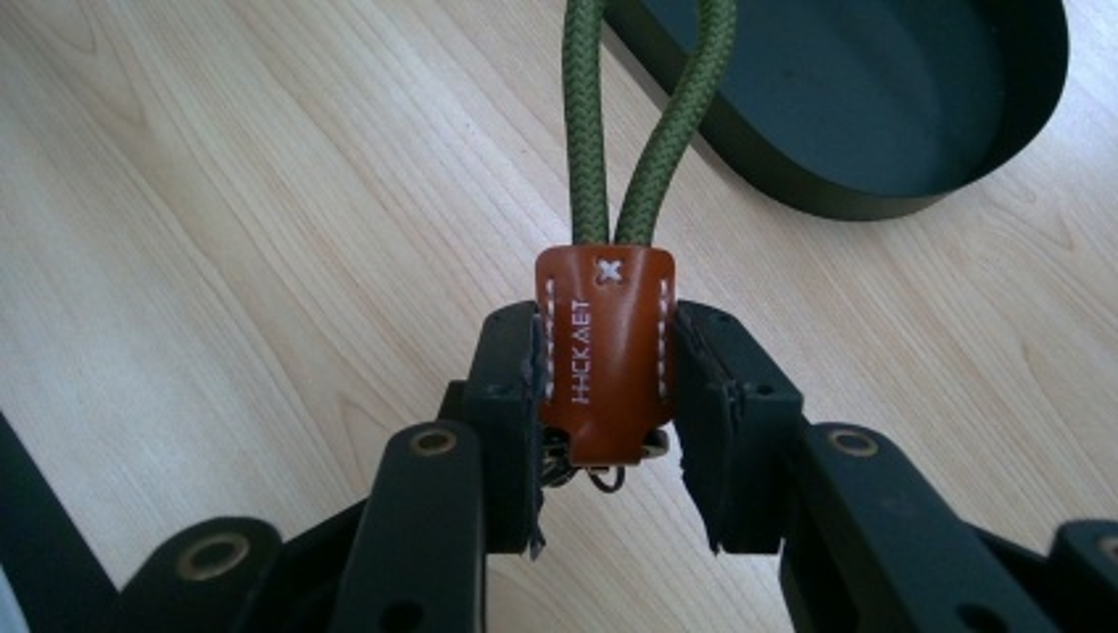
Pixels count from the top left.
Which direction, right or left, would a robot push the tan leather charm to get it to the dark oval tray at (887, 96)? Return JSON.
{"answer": "right"}
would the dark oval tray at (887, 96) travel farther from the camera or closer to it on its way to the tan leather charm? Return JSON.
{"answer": "closer"}
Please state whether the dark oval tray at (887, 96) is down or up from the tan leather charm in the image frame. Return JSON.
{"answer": "up"}
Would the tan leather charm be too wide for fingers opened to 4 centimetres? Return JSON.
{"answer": false}
